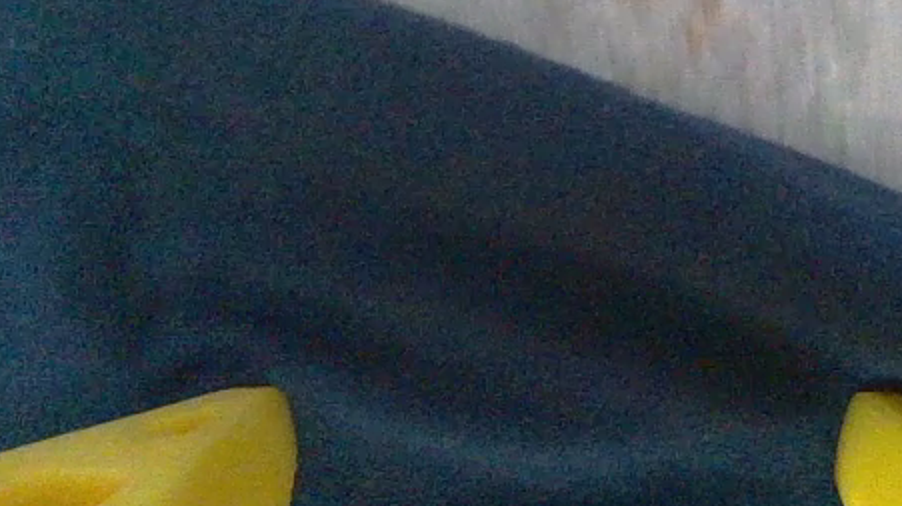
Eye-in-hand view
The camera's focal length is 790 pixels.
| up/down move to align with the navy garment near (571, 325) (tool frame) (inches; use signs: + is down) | -0.5 |
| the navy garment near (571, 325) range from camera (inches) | 3.5 |
